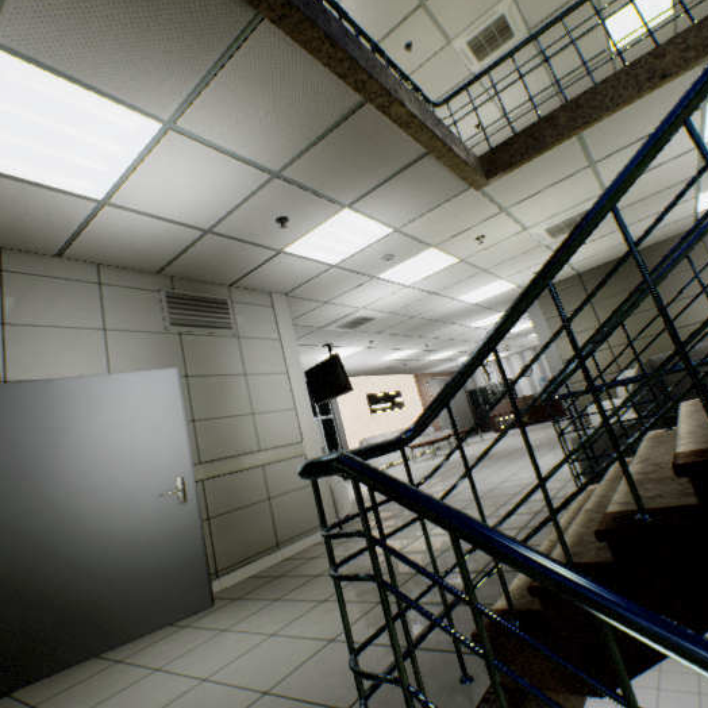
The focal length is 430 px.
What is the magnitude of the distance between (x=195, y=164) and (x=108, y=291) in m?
1.79

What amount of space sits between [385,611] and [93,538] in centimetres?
290

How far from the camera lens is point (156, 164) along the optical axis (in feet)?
9.97

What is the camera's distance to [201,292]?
509 cm

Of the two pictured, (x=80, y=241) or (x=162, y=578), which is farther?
(x=80, y=241)

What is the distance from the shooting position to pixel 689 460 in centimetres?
147

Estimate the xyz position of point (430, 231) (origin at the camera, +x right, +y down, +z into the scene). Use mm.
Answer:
(952, -1563, 5481)

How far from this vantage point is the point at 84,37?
2046 mm

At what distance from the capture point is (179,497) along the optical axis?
3.63m

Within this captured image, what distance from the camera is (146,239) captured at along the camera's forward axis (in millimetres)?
3947

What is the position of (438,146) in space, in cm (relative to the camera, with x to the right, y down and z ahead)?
(71, -178, 365)

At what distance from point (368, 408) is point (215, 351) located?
37.1 ft

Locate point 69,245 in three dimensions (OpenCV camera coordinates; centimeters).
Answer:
(-260, -100, 372)

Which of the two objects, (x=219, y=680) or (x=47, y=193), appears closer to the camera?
(x=219, y=680)

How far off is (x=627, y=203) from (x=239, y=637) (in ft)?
23.0

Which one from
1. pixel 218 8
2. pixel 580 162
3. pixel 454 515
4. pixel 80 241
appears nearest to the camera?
pixel 454 515

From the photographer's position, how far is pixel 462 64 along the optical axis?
7463mm

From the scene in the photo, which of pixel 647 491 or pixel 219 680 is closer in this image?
pixel 647 491

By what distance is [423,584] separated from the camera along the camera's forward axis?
10.0 ft

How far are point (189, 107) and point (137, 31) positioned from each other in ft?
1.84

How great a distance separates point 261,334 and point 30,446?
2972 millimetres

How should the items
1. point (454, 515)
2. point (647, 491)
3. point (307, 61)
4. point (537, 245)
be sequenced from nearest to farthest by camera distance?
1. point (454, 515)
2. point (647, 491)
3. point (307, 61)
4. point (537, 245)

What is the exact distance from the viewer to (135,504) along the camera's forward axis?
3.43m
